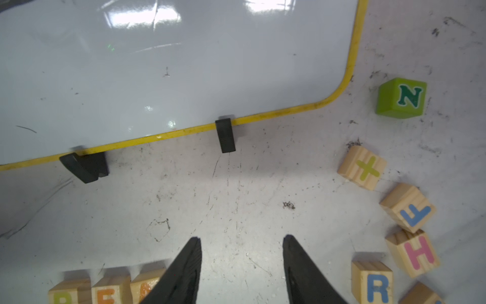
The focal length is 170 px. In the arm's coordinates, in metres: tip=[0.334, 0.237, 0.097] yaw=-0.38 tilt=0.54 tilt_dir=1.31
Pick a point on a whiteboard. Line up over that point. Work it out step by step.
Whiteboard: at (114, 71)
Going straight down, the gripper lands at: (246, 206)
Error right in the image ≈ -0.094 m
Error up in the image ≈ 0.103 m
Image right, in the arm's axes = (cos(yaw), sin(yaw)) = (cos(-0.38), sin(-0.38)) = (0.929, -0.371)
Image up, in the arm's axes = (-sin(yaw), cos(yaw)) = (0.371, 0.929)
Move = error right × image right + error up × image up = -0.094 × (0.929, -0.371) + 0.103 × (0.371, 0.929) = (-0.049, 0.131) m
Target = tip + move = (0.334, 0.237) + (-0.049, 0.131) = (0.285, 0.368) m
Distance to move = √((-0.049)² + 0.131²) = 0.140 m
Lined up before the move (within 0.02 m)? 0.140 ≥ 0.02, so no
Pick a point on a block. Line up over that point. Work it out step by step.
Block: at (372, 277)
Going straight down, the gripper lands at: (246, 206)
Error right in the image ≈ 0.117 m
Error up in the image ≈ -0.055 m
Image right, in the arm's axes = (cos(yaw), sin(yaw)) = (cos(-0.38), sin(-0.38)) = (0.929, -0.371)
Image up, in the arm's axes = (-sin(yaw), cos(yaw)) = (0.371, 0.929)
Move = error right × image right + error up × image up = 0.117 × (0.929, -0.371) + (-0.055) × (0.371, 0.929) = (0.088, -0.095) m
Target = tip + move = (0.334, 0.237) + (0.088, -0.095) = (0.422, 0.142) m
Distance to move = √(0.088² + (-0.095)²) = 0.129 m
Lined up before the move (within 0.02 m)? 0.129 ≥ 0.02, so no
